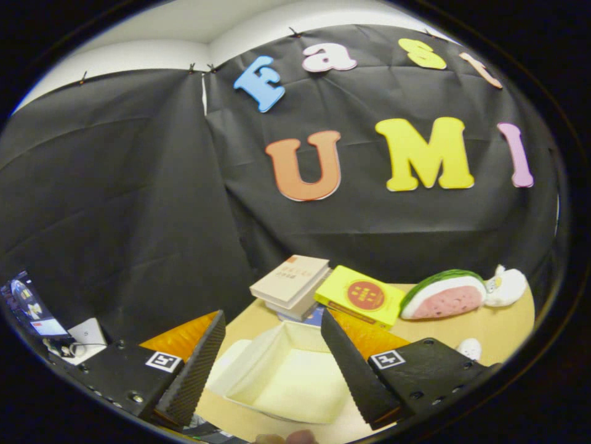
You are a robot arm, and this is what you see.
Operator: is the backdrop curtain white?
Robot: no, it's black.
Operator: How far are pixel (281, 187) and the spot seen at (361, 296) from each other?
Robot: The distance is about 25.3 in.
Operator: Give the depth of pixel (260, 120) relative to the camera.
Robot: The depth is 34.1 in.
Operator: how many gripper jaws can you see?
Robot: there are two gripper jaws.
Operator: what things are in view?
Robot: colourful letters, a black curtain, books, a yellow-green box, a watermelon slice plush, a white open box, a table and gripper jaws
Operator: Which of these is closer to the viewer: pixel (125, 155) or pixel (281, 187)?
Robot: It's pixel (125, 155).
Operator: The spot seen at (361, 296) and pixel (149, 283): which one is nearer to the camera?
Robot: I'd say the spot seen at (361, 296).
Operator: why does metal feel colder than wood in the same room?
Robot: metal conducts heat away from your hand faster than wood does.
